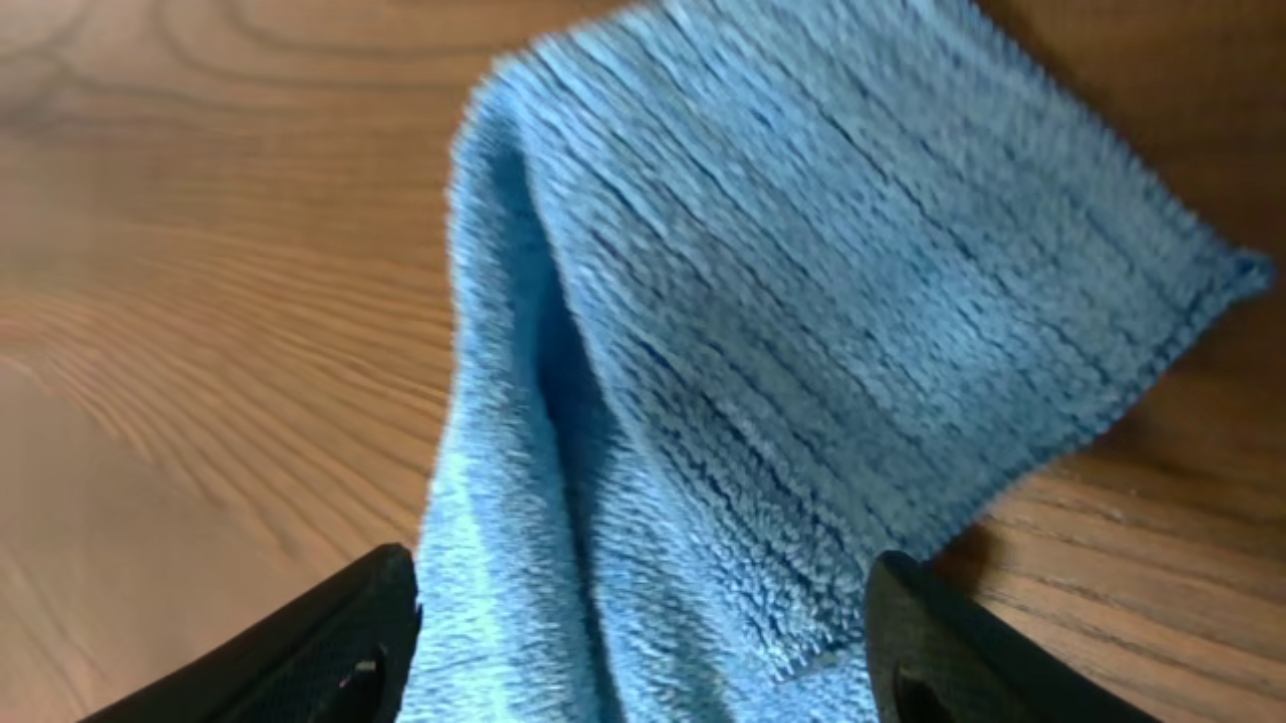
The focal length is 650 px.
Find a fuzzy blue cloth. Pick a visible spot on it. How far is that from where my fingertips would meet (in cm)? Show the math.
Where the fingertips would meet: at (635, 598), depth ≈ 9.5 cm
Fuzzy blue cloth: at (895, 219), depth ≈ 10.9 cm
Forward = object depth − fingertip depth = 10.9 − 9.5 = 1.4 cm
Right of the fingertips ≈ 4.3 cm
Down from the fingertips ≈ -5.8 cm
Total distance = √(forward² + right² + down²) = √(1.4² + 4.3² + (-5.8)²) = 7.4 cm
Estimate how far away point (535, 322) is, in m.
0.14
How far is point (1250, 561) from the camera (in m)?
0.10
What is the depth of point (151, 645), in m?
0.40
